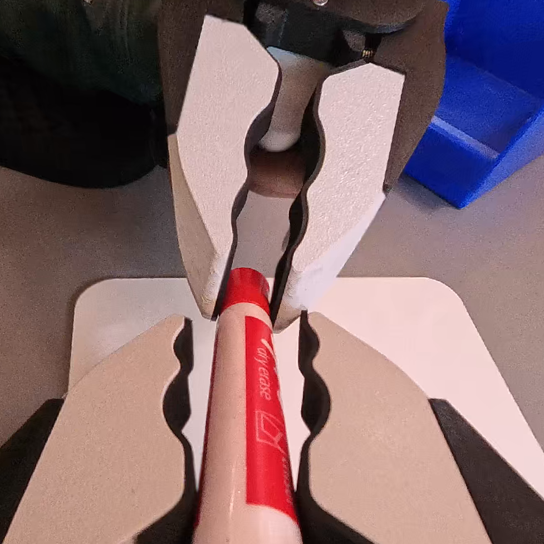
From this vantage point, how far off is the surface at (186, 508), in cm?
about 6.6 centimetres

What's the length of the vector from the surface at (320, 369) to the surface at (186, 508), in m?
about 0.045 metres

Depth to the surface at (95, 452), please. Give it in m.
about 0.075 metres

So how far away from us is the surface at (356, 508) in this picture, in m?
about 0.066 metres

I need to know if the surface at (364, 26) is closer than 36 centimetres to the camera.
yep

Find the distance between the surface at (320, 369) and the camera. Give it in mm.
about 100 millimetres

